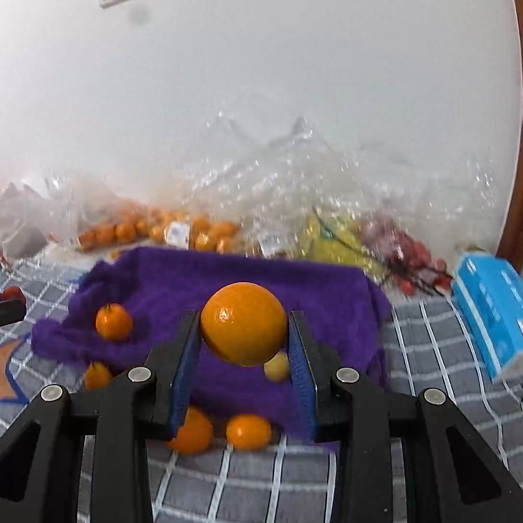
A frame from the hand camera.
[request] After exchanging the two side halves of this picture, would the left half contain the part of the towel at pixel 156,284?
A) no
B) yes
[reply] A
[request] Splitting the image down the middle, would the right piece hold more or less of the towel at pixel 156,284 than the left piece?
A) more
B) less
[reply] B
